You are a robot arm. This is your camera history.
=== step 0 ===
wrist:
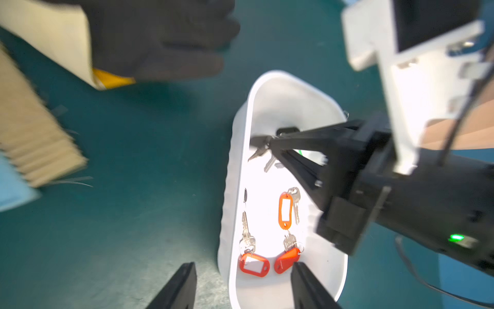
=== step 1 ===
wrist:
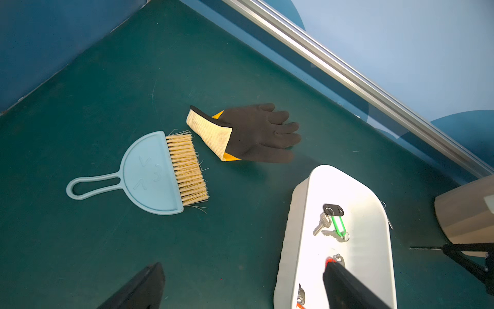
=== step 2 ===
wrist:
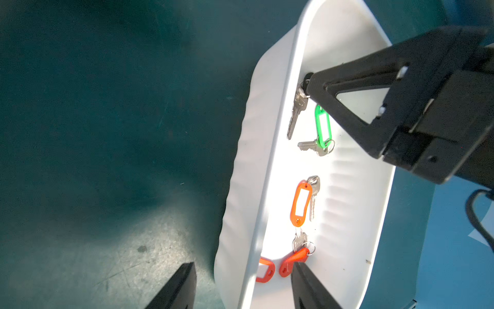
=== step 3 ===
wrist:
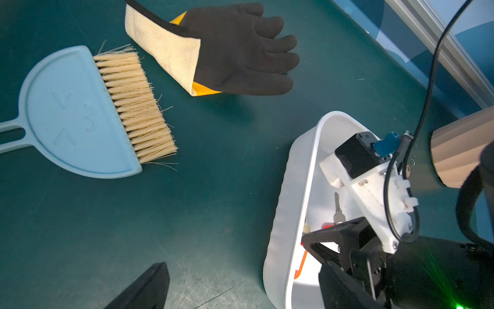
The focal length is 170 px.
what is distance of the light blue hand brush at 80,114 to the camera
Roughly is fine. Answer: 154 millimeters.
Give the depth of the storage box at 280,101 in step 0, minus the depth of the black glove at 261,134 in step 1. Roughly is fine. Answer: -106 millimeters.
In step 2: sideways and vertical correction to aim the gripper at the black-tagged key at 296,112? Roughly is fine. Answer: 51 millimeters to the right / 54 millimeters up.
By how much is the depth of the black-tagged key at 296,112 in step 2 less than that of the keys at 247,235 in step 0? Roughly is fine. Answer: 51 millimeters.
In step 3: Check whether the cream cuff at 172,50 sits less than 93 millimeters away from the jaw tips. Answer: Nope.
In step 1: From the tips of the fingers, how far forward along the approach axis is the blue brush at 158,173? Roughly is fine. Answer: 144 millimeters.
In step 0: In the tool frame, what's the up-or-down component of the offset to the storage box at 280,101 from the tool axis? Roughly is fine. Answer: 57 millimeters up.
